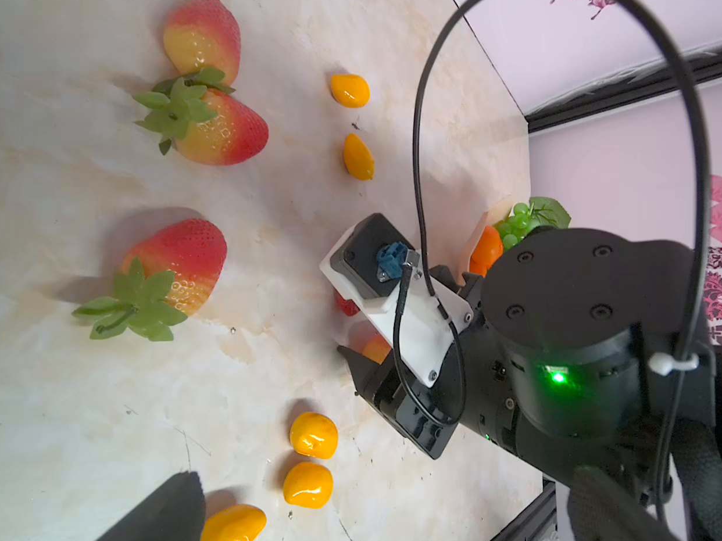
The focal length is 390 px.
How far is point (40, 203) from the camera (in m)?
0.167
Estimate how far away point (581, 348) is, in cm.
12.4
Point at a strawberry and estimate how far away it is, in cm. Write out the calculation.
Pixel: (170, 273)
Edge pixels: (112, 336), (214, 226)
Size in pixels = sqrt((214 - 112)^2 + (336 - 226)^2) = 150 px
True size: about 6.9 cm
Depth = focal length * true size / size in pixels = 390 * 6.9 / 150 = 17.9 cm
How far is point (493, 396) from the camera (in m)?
0.205
